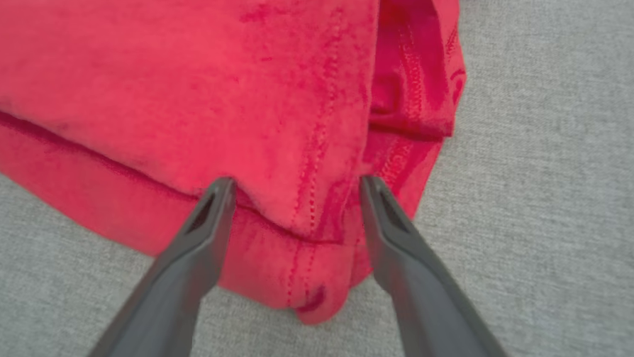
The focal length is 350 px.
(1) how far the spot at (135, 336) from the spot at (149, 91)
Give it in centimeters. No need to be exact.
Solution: About 10 cm apart.
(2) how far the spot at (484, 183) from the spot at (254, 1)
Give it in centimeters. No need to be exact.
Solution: About 11 cm apart.
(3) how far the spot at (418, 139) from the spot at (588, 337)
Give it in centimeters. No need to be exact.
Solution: About 8 cm apart.
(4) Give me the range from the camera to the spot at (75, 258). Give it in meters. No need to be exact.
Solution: Depth: 0.13 m.
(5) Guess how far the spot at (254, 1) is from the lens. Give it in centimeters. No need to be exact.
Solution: About 13 cm from the camera.
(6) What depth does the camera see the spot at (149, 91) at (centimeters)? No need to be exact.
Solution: Estimated at 13 cm.
